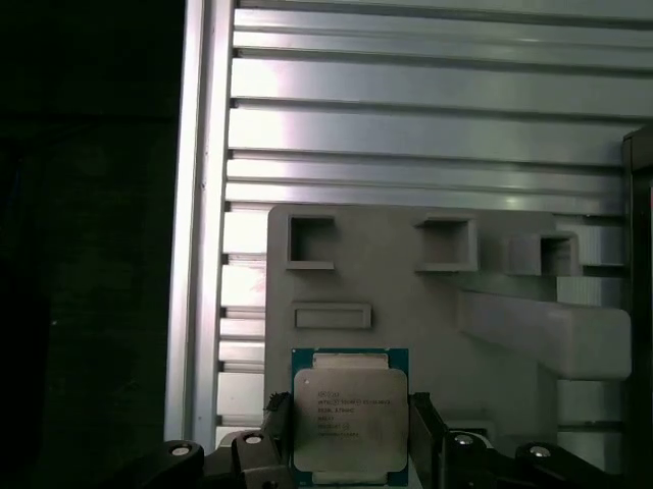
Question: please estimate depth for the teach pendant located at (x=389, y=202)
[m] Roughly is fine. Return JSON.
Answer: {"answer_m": null}

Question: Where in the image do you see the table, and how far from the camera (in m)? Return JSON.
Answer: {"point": [409, 132], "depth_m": 0.31}

